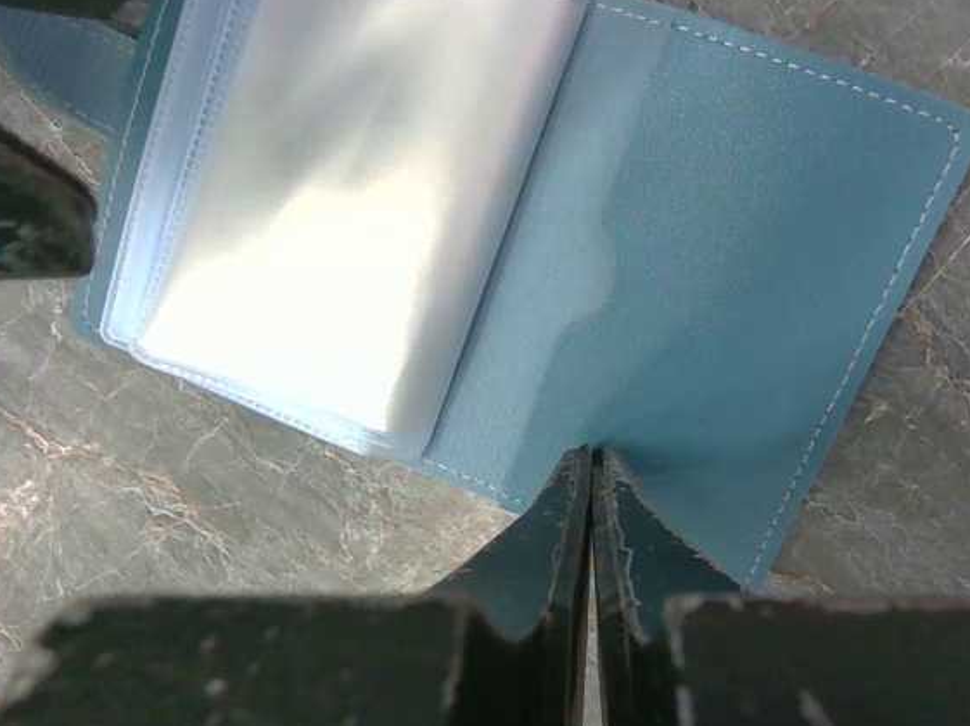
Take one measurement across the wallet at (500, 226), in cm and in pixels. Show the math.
Real span: about 19.1 cm
Opposite edges: (4, 59), (874, 353)
Apparent span = sqrt((874 - 4)^2 + (353 - 59)^2) = 918 px
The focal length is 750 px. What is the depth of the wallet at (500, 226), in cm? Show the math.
Depth = focal length * real span / apparent span = 750 * 19.1 / 918 = 15.6 cm
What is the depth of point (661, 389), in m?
0.150
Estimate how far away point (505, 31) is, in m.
0.136
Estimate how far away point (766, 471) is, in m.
0.152
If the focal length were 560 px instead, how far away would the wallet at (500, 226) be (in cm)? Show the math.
Depth = focal length * real span / apparent span = 560 * 19.1 / 918 = 11.7 cm
